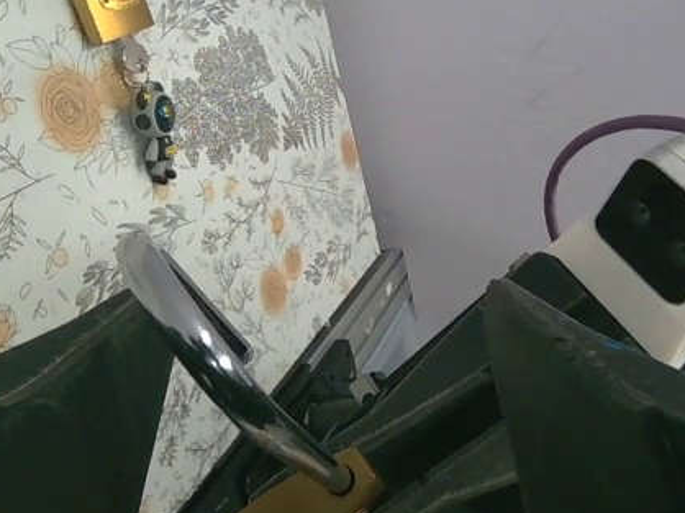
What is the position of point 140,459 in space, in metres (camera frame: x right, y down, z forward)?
(-0.039, 0.039, 0.125)

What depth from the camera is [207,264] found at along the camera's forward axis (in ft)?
1.40

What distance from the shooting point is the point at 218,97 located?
1.484ft

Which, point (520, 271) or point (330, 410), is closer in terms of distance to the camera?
point (520, 271)

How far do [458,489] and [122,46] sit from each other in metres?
0.30

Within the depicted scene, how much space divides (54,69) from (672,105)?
0.54 metres

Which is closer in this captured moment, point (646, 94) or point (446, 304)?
point (646, 94)

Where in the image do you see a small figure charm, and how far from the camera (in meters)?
(158, 130), 0.361 meters

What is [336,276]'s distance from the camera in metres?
0.61

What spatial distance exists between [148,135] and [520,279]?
9.40 inches

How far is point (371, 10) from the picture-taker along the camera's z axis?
649 mm

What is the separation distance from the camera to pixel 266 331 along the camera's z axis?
490 mm

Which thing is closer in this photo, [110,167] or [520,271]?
[520,271]

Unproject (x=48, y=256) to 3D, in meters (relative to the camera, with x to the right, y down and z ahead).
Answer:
(-0.143, 0.000, 0.310)

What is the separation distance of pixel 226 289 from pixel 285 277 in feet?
0.28

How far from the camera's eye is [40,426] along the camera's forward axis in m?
0.08

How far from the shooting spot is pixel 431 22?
636mm

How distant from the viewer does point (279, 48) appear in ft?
1.77
